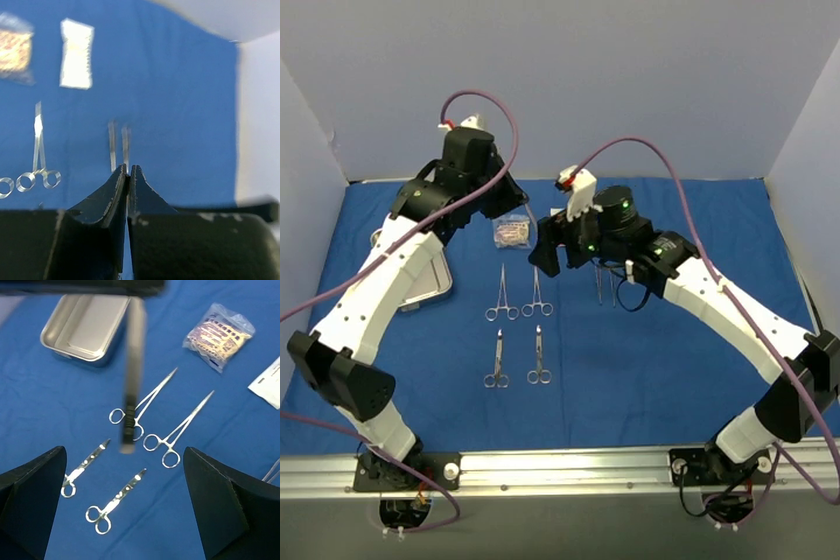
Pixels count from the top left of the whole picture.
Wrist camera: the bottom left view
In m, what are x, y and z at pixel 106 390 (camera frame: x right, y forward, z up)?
(-0.067, 0.457, 0.059)

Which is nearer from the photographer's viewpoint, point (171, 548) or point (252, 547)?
point (252, 547)

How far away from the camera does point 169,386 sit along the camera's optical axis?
43.3 centimetres

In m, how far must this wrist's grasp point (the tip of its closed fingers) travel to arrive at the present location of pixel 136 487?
0.269

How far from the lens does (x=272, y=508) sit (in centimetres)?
5.9

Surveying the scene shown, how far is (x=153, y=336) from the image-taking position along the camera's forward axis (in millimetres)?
466

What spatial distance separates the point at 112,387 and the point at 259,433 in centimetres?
27.3

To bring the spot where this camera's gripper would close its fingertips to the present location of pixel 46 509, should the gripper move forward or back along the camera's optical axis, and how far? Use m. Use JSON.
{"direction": "back", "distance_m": 0.038}

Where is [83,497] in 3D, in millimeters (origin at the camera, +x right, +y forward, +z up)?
(-104, 412, -141)

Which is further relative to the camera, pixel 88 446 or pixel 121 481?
pixel 88 446

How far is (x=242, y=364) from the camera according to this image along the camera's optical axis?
416 mm

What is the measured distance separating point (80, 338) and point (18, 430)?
0.241 meters

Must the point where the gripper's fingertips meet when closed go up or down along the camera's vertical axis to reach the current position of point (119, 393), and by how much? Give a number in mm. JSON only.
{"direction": "up", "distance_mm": 69}

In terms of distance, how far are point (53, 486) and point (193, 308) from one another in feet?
1.493

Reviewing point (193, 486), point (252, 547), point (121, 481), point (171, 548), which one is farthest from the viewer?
point (121, 481)

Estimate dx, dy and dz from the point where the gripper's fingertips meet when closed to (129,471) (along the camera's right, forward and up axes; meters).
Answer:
(-0.007, 0.259, -0.073)

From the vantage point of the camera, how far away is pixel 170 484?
38.9 cm

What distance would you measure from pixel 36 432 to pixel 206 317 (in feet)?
1.332

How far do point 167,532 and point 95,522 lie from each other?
0.123 meters

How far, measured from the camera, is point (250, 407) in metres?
0.396

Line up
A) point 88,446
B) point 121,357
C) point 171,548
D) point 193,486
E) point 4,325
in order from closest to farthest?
point 193,486 < point 171,548 < point 88,446 < point 121,357 < point 4,325

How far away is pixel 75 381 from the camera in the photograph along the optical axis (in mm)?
476

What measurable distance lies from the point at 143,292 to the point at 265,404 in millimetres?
355

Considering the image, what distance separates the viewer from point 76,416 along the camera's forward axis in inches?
17.93

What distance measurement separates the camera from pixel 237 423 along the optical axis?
393 millimetres

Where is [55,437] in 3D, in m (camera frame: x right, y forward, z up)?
(-0.171, 0.453, -0.035)

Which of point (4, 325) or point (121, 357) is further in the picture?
point (4, 325)
